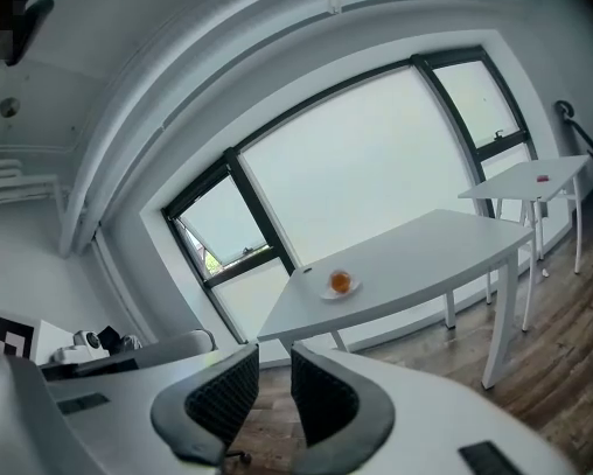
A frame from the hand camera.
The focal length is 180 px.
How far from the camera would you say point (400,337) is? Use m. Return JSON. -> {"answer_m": 1.04}
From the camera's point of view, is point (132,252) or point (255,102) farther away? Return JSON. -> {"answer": "point (132,252)"}
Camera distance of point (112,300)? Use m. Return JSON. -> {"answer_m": 1.23}
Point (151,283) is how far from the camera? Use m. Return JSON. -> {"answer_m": 1.33}
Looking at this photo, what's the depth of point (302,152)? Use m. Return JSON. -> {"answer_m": 1.24}
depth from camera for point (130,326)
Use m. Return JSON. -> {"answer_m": 1.26}
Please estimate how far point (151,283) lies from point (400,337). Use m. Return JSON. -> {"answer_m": 2.20}
